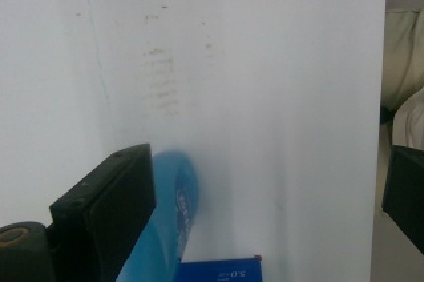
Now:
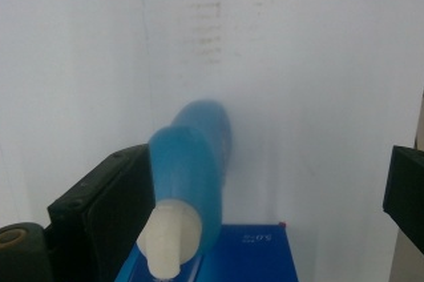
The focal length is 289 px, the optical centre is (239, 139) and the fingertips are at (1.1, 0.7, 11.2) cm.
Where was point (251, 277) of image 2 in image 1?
out of view
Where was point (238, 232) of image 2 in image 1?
[212, 270]
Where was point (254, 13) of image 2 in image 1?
[206, 65]
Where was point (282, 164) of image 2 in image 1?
[249, 202]
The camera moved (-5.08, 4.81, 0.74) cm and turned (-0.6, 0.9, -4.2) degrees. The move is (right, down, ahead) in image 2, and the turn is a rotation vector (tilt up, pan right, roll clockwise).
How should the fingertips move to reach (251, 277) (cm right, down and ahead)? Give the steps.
Same point in image 1: out of view, so can't triangulate
Estimated depth ≈ 28.4 cm
Right of the camera ≈ 1.3 cm
Down from the camera ≈ 13.7 cm
From the fingertips = (right, down, depth) - fingertips = (1.3, 13.7, 28.4) - (1.1, 0.7, 11.2) = (0.2, 13.0, 17.2) cm
Between the fingers? no
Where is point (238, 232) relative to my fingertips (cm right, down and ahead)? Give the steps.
Same point in image 1: (212, 270)
Lens distortion: small
Corrected for the turn = (212, 270) rotated by (0.6, -0.9, 4.2) degrees = (198, 264)
Disparity in x = 198 - 238 = -40 px
Pixels from centre = 198 - 239 = -41 px
Depth = (focal length × move right - pixels from centre × move ahead) / disparity = (289 × (-5.08) - (-41) × 0.74) / (-40) = (-1468.12 - (-30.34)) / (-40) = -1437.78 / (-40) = 35.9 cm
Right of the camera = (x - centre x) × depth / focal length = (238 - 239) × 35.9 / 289 = -0.1 cm
Down from the camera = (y - centre y) × depth / focal length = (232 - 139) × 35.9 / 289 = 11.6 cm
From the fingertips = (right, down, depth) - fingertips = (-0.1, 11.6, 35.9) - (1.1, 0.7, 11.2) = (-1.2, 10.9, 24.7) cm
Between the fingers? no
